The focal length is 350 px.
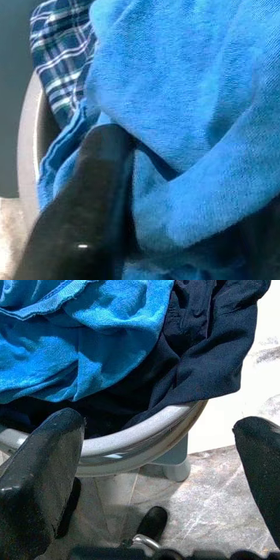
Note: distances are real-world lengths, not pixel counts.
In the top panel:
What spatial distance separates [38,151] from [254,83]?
0.476 ft

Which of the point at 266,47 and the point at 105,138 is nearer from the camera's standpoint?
the point at 266,47

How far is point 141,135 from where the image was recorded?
0.280 ft

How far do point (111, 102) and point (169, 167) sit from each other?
26 mm

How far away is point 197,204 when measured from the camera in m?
0.065

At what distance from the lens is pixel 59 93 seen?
0.195 meters

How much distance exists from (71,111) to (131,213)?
123 mm

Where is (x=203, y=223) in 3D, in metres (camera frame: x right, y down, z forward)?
(0.012, 0.015, 0.063)

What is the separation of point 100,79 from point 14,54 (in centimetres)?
17.4

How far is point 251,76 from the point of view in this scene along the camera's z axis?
0.228 ft

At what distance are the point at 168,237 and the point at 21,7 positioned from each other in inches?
8.44

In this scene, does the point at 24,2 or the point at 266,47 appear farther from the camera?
the point at 24,2

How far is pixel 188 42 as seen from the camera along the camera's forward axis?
3.64 inches

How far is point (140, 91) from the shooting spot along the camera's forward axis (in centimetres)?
9.2

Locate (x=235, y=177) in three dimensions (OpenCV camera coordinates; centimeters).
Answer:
(1.7, 0.7, 6.2)

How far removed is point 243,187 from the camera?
61 millimetres

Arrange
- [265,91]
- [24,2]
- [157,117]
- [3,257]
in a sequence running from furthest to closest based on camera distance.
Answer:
1. [3,257]
2. [24,2]
3. [157,117]
4. [265,91]

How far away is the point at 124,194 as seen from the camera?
7.2 cm

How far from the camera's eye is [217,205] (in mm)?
63

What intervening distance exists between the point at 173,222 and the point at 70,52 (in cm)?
16.2

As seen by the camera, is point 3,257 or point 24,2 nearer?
point 24,2

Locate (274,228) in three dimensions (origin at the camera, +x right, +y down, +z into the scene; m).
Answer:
(0.024, 0.016, 0.061)

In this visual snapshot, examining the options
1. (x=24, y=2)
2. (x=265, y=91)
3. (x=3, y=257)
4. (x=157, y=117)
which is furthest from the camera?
(x=3, y=257)
